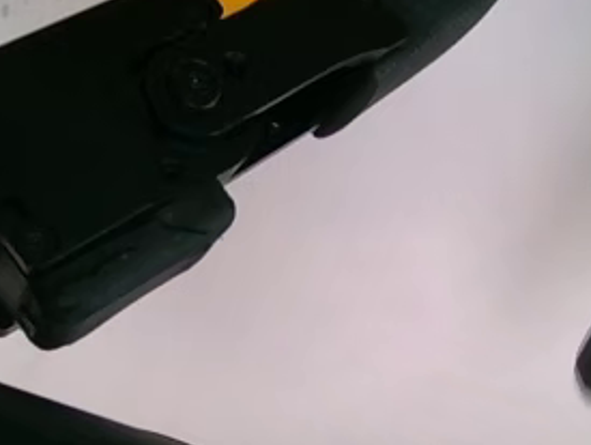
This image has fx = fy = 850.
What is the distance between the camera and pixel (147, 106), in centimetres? 9.1 centimetres
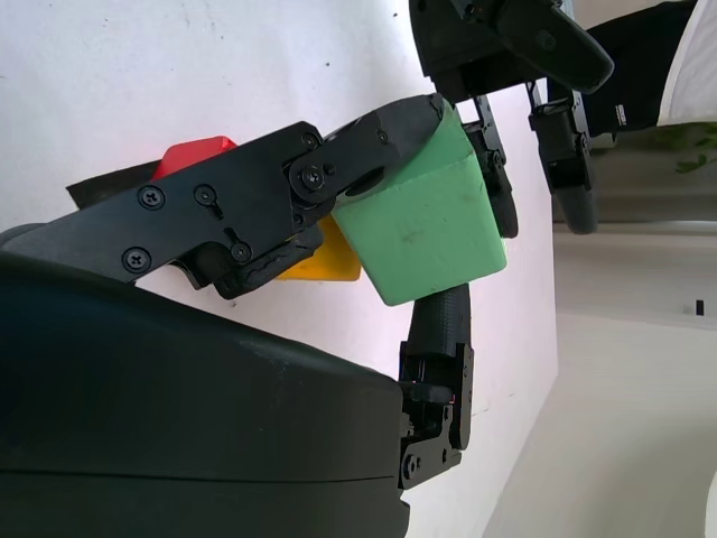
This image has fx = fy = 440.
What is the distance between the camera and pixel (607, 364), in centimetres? 126.3 centimetres
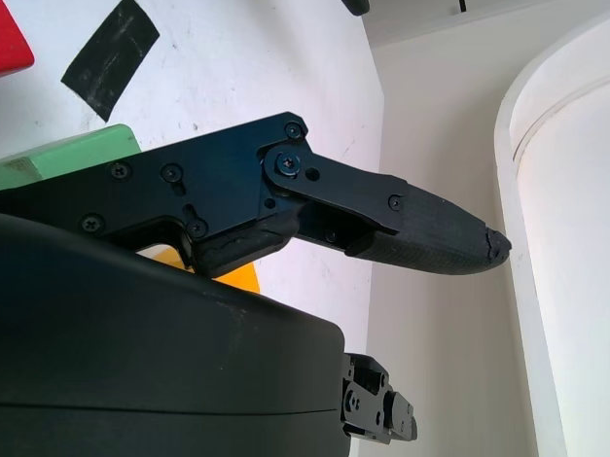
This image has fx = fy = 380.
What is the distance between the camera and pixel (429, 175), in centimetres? 107.2 centimetres
